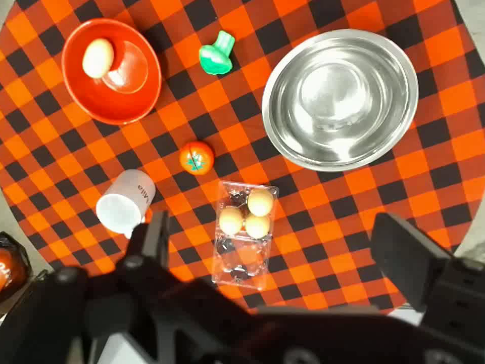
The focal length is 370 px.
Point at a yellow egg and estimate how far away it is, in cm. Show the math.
Location: (231, 219)
Endpoints: (230, 207), (230, 234)
Apparent size = 234 - 207 = 27 px
Real size ≈ 4.9 cm
Distance = focal length * real size / apparent size = 370 * 4.9 / 27 = 67.1 cm
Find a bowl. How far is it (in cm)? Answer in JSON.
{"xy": [341, 91], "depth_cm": 56.3}
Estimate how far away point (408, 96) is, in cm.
48.3
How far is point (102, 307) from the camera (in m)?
0.110
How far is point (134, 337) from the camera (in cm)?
11.4
